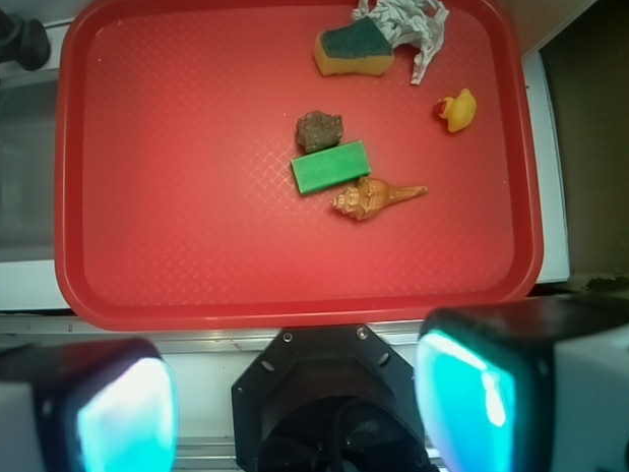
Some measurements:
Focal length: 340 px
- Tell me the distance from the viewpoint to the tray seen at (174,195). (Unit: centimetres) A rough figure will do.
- About 28 centimetres
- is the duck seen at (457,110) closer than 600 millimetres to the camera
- Yes
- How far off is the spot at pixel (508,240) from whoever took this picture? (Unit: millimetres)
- About 296 millimetres
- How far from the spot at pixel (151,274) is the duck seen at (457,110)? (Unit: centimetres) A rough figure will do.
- About 29 centimetres
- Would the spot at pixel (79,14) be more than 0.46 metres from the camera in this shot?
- No
